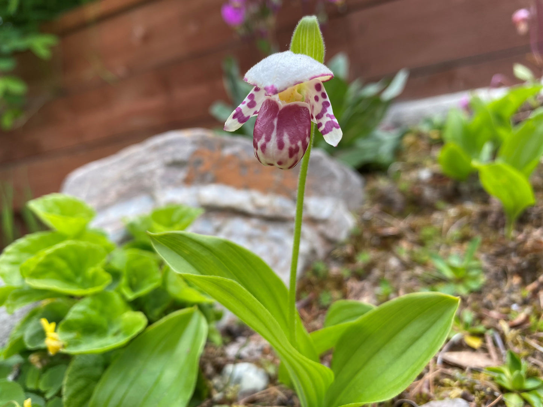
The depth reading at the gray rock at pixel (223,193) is 28 cm.
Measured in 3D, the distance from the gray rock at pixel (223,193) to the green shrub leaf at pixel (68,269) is 10 cm.
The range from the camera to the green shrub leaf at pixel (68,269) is 19 cm.
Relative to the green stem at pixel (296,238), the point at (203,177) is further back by 13 cm.
